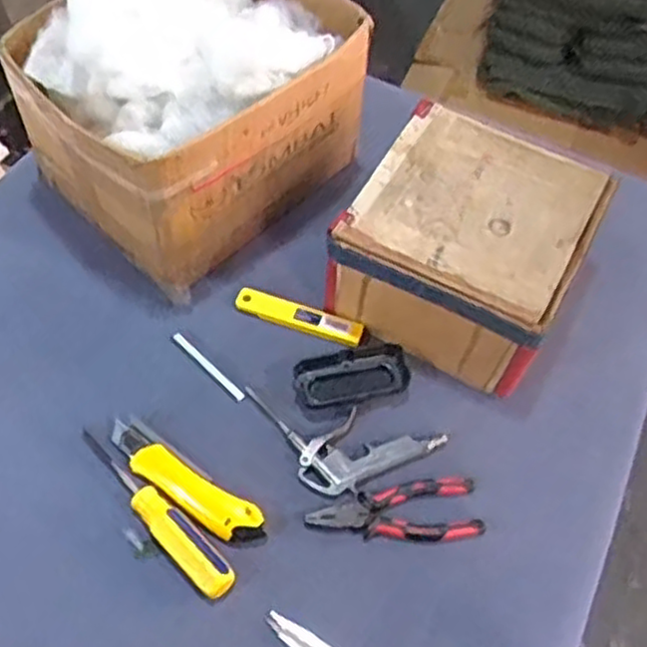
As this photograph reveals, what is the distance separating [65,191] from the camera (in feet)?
2.78

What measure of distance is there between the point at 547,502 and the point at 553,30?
132.3 centimetres

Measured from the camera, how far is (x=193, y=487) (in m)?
0.68

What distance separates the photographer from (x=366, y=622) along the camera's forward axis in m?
0.65

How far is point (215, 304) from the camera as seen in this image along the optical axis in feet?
2.62

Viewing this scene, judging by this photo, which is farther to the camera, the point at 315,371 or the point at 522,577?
the point at 315,371

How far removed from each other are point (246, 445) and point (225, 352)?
0.11 metres

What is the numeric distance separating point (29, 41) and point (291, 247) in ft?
1.12

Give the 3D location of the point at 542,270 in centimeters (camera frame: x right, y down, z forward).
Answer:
(19.6, -4.7, 68.9)

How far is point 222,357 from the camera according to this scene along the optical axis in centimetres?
76.3

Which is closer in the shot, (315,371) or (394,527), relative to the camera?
(394,527)

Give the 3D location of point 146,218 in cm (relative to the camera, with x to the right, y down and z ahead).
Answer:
(-16.8, -9.9, 71.6)

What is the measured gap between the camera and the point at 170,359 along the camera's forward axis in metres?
0.76

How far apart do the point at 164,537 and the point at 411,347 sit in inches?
11.92

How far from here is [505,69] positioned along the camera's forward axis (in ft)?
6.19

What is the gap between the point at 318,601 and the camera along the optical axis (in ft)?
2.12

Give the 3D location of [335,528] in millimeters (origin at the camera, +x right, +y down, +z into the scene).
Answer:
(10, 181, 675)

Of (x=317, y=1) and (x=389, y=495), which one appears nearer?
(x=389, y=495)

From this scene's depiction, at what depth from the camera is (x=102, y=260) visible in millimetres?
827

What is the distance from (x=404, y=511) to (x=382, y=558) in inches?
1.78

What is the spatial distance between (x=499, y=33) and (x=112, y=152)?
1403 mm
